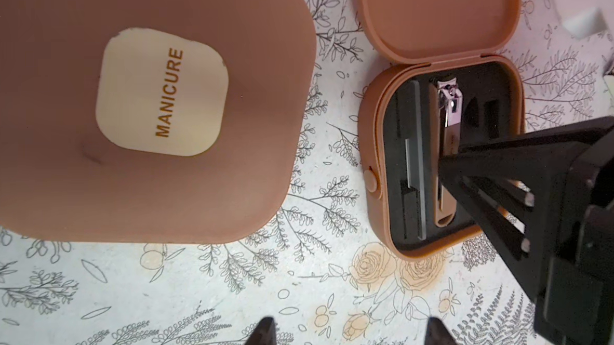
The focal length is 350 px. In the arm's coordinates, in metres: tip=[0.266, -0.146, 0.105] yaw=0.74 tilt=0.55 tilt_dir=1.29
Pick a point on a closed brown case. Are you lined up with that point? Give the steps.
Closed brown case: at (126, 67)
Spot straight below the gripper: (270, 207)
Gap right in the picture ≈ -0.053 m
Gap up in the picture ≈ 0.066 m
Picture right, in the arm's axes = (cos(yaw), sin(yaw)) = (cos(0.74), sin(0.74)) = (0.738, 0.674)
Picture up, in the arm's axes = (-sin(yaw), cos(yaw)) = (-0.674, 0.738)
Move = gap right × picture right + gap up × picture up = -0.053 × (0.738, 0.674) + 0.066 × (-0.674, 0.738) = (-0.084, 0.013) m
Target = tip + move = (0.266, -0.146) + (-0.084, 0.013) = (0.182, -0.133) m
Length of the move = √((-0.084)² + 0.013²) = 0.085 m
Lined up (within 0.02 m)? 0.085 ≥ 0.02, so no
